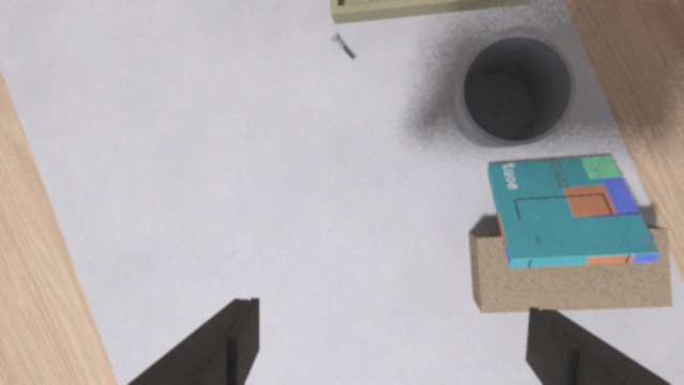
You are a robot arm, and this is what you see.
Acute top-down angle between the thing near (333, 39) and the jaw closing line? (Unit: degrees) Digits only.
48
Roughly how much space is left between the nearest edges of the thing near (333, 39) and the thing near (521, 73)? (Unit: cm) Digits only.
7.1
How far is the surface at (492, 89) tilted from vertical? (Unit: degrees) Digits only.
90
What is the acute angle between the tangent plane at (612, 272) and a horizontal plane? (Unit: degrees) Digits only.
0
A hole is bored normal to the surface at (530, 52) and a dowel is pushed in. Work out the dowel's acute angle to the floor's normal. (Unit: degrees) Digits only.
87
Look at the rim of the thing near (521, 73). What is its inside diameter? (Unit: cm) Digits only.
5.2
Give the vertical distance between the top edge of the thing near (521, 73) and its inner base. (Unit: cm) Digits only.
6.5
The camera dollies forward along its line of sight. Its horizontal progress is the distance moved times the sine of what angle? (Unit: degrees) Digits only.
7
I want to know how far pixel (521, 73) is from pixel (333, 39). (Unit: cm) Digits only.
12.1
